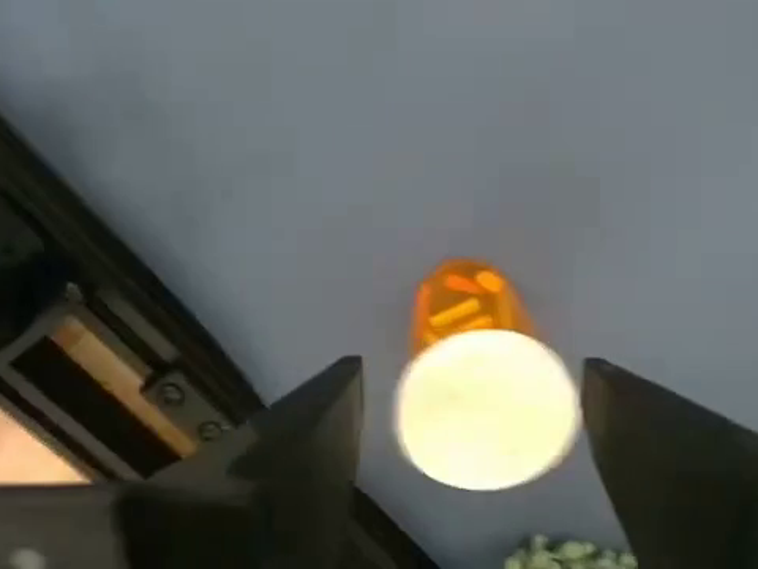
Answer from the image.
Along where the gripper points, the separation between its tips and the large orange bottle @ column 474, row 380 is 1.2 centimeters.
